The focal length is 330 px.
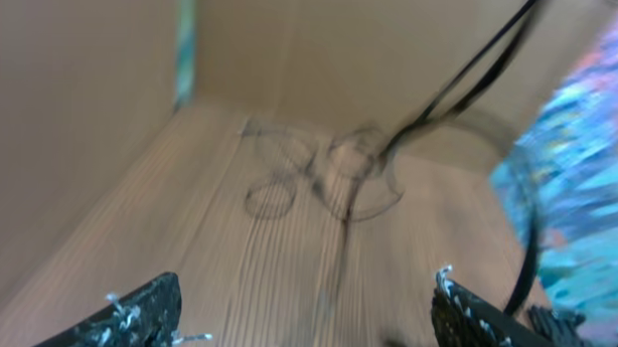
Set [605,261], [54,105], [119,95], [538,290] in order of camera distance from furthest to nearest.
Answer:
[605,261] > [538,290] > [119,95] > [54,105]

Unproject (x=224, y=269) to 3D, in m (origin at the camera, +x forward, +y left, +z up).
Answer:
(0.489, 0.126, -0.144)

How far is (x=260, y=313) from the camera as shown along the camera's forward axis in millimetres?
450

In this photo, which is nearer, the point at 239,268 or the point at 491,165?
the point at 239,268

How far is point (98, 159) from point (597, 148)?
3.604ft

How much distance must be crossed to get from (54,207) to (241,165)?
0.319 metres

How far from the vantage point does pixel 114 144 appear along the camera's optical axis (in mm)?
548

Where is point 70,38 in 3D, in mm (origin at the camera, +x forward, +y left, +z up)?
(401, 293, 166)

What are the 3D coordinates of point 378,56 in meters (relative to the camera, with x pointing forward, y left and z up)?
(0.718, -0.153, 0.256)

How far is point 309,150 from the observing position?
773 mm

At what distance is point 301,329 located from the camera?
445 mm

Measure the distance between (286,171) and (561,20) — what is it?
621 mm

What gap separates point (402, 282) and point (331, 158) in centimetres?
32.9

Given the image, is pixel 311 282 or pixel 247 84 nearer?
pixel 311 282

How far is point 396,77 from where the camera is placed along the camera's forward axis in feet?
2.432

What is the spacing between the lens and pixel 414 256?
1.934 feet

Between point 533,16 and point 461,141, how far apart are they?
0.978ft

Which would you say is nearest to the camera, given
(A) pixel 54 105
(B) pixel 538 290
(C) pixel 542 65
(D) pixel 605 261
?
(A) pixel 54 105

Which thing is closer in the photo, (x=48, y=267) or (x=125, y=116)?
(x=48, y=267)

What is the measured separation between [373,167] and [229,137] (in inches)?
13.42

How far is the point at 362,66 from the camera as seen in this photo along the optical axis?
0.734m

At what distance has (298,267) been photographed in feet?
1.708

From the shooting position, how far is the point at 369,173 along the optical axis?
75.5 centimetres
